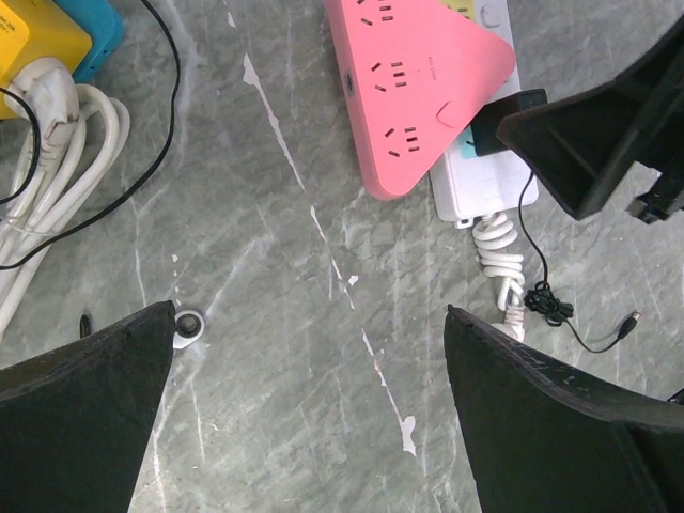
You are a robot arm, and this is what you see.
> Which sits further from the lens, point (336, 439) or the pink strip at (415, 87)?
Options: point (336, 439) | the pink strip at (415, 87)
point (336, 439)
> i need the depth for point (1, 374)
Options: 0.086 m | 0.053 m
0.086 m
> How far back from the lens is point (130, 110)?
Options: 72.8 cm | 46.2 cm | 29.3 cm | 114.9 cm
29.3 cm
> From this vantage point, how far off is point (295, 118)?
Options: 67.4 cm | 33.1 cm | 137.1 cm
33.1 cm
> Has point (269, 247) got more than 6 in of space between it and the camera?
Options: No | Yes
Yes
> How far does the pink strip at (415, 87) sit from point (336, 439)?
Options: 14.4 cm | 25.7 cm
25.7 cm
